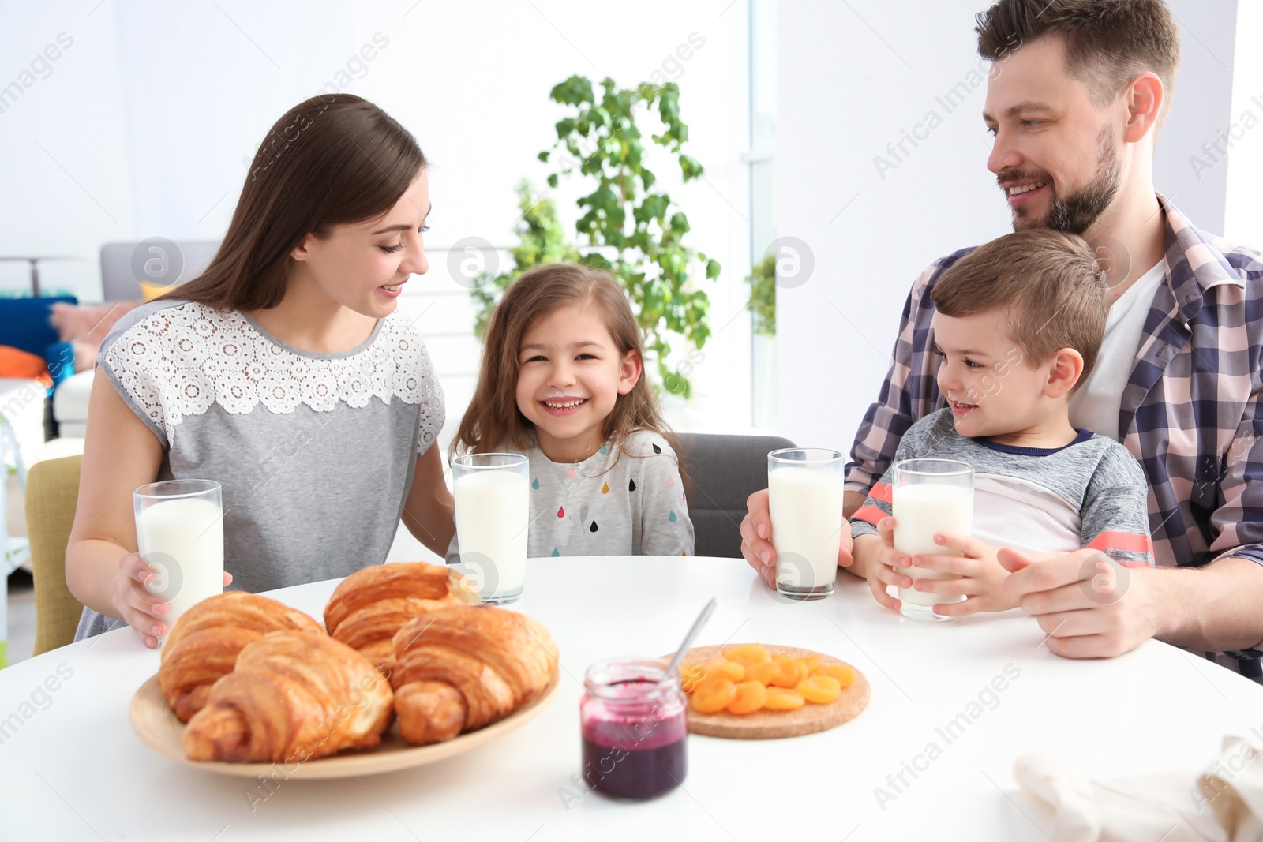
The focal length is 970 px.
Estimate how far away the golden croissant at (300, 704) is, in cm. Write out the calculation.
Edge pixels: (186, 723), (388, 723)
Real span ≈ 14.4 cm
Apparent span = 388 − 186 = 202 px
Distance from the camera = focal length × real span ÷ apparent span = 970 × 14.4 ÷ 202 = 69.1 cm
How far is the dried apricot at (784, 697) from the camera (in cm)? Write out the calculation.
Edge pixels: (765, 697), (805, 703)
Real span ≈ 3.5 cm
Apparent span = √((805 − 765)² + (703 − 697)²) = 40 px
Distance from the camera = focal length × real span ÷ apparent span = 970 × 3.5 ÷ 40 = 84.9 cm
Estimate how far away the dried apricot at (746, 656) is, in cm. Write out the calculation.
Edge pixels: (728, 660), (767, 650)
Real span ≈ 3.9 cm
Apparent span = √((767 − 728)² + (660 − 650)²) = 40 px
Distance from the camera = focal length × real span ÷ apparent span = 970 × 3.9 ÷ 40 = 94.6 cm
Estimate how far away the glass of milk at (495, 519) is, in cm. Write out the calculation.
Edge pixels: (493, 452), (499, 604)
Real span ≈ 18.4 cm
Apparent span = √((499 − 493)² + (604 − 452)²) = 152 px
Distance from the camera = focal length × real span ÷ apparent span = 970 × 18.4 ÷ 152 = 117.4 cm
